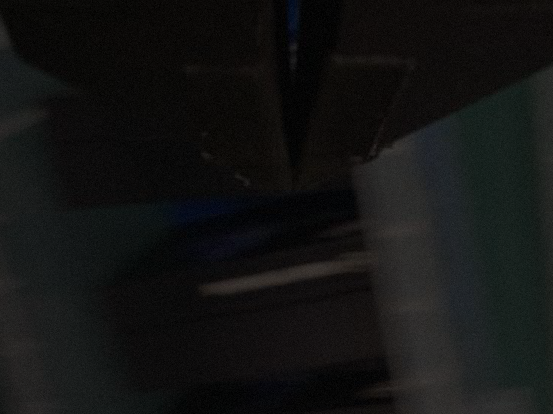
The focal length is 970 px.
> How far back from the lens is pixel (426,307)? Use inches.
approximately 14.3in
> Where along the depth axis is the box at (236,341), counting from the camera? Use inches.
approximately 17.1in
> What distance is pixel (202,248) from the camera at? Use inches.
approximately 18.1in
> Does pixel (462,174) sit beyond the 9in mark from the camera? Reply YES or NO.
YES
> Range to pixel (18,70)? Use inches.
approximately 17.5in
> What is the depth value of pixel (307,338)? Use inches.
approximately 16.7in
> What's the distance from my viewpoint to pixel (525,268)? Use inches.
approximately 19.9in
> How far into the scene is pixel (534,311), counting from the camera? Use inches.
approximately 20.2in
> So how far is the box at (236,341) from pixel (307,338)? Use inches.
approximately 1.3in
